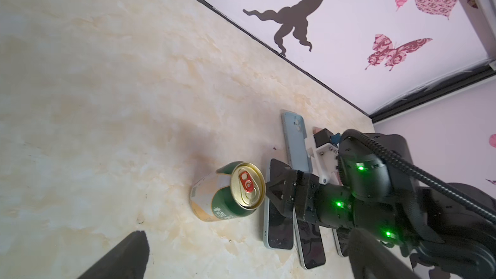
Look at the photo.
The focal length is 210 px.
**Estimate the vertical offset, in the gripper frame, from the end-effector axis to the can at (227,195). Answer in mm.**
95 millimetres down

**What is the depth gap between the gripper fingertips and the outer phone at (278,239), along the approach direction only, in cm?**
19.2 centimetres

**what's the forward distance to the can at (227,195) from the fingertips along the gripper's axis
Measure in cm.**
12.5 centimetres

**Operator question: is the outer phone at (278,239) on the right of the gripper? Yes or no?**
yes

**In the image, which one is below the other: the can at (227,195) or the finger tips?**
the finger tips

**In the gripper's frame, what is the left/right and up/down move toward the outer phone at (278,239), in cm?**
6.0 centimetres right; 26.0 centimetres down

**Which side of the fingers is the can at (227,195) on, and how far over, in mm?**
20 millimetres left

